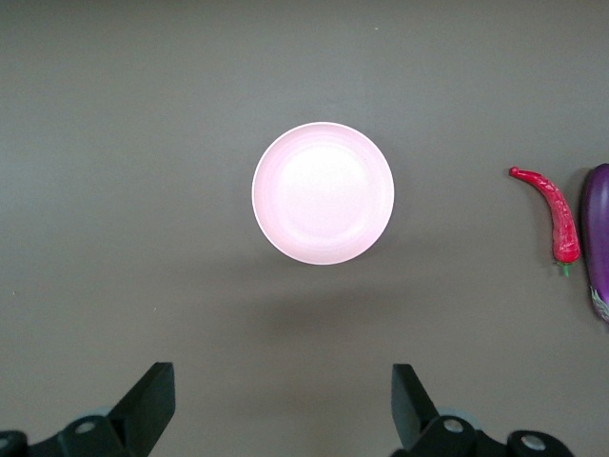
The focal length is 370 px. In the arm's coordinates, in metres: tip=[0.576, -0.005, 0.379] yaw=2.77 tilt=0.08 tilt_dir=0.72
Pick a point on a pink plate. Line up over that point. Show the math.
Pink plate: at (322, 188)
Spot straight below the gripper: (310, 233)
Offset right in the picture ≈ 0.017 m
Offset up in the picture ≈ 0.064 m
Picture right, in the arm's axes = (cos(yaw), sin(yaw)) = (cos(2.77), sin(2.77)) = (-0.932, 0.363)
Picture up, in the arm's axes = (-sin(yaw), cos(yaw)) = (-0.363, -0.932)
Move = offset right * picture right + offset up * picture up = 0.017 * (-0.932, 0.363) + 0.064 * (-0.363, -0.932) = (-0.039, -0.053) m
New position = tip + move = (0.576, -0.005) + (-0.039, -0.053) = (0.537, -0.058) m
Length of the move = sqrt((-0.039)^2 + (-0.053)^2) = 0.066 m
Lined up already (within 0.02 m)? 0.066 >= 0.02, so no
